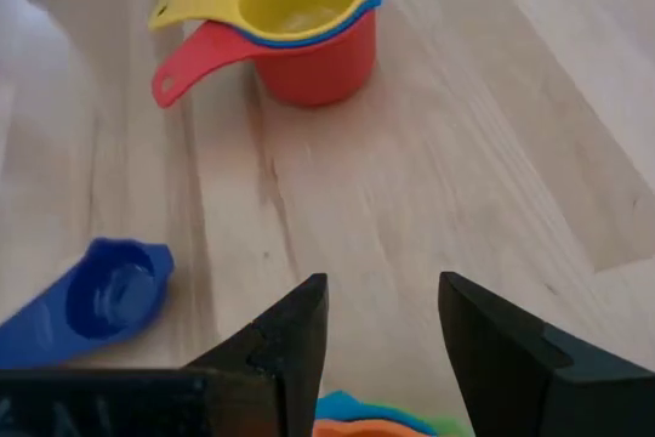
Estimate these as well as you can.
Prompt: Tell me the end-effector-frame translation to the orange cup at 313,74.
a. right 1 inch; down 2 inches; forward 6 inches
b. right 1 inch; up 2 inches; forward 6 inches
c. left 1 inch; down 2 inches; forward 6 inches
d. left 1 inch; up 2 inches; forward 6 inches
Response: d

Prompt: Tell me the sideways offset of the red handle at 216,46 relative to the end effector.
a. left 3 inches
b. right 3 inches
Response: a

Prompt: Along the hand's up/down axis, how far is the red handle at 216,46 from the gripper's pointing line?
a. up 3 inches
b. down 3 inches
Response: a

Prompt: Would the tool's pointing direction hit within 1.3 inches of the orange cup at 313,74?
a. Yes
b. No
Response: b

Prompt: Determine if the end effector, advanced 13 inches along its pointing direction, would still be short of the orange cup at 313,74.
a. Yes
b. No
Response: b

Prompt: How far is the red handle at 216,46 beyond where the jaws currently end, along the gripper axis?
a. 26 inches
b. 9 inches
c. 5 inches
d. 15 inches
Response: c

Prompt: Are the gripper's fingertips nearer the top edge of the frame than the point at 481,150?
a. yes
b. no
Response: b

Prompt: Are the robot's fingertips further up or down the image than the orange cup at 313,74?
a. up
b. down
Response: b

